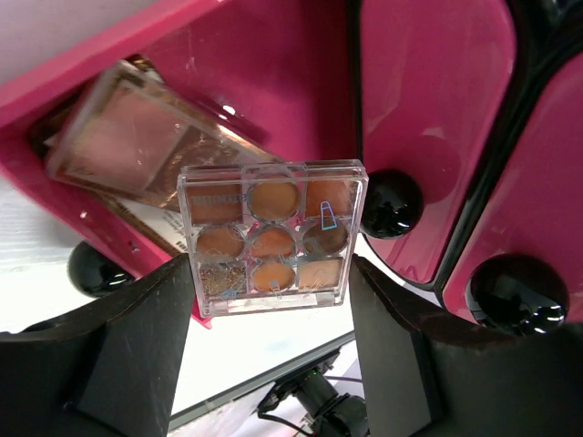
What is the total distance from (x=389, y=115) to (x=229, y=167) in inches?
2.44

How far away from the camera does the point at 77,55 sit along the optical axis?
0.103 metres

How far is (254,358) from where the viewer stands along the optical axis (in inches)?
17.36

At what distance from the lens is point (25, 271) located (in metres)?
0.167

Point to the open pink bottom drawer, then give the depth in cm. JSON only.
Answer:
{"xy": [274, 55], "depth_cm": 17.2}

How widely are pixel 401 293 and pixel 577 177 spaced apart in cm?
5.3

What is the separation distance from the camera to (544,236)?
10.9 centimetres

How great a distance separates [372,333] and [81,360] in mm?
76

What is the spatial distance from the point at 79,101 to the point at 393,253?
0.174 m

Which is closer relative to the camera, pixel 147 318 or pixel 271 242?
pixel 147 318

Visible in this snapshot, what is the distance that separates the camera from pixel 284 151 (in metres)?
0.221

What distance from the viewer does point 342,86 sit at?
0.208m

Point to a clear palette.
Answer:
(271, 238)

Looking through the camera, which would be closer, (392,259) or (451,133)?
(451,133)

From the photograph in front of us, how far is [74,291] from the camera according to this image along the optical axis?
19.3 cm

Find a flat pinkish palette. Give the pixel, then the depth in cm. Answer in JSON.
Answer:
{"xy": [138, 137], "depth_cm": 12.9}

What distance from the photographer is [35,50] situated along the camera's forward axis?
120 mm

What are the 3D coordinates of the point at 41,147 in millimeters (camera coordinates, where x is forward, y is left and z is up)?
(118, 81, 25)

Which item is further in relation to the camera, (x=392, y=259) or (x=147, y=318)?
(x=392, y=259)

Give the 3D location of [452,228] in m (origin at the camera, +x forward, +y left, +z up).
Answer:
(0.146, -0.069, -0.002)
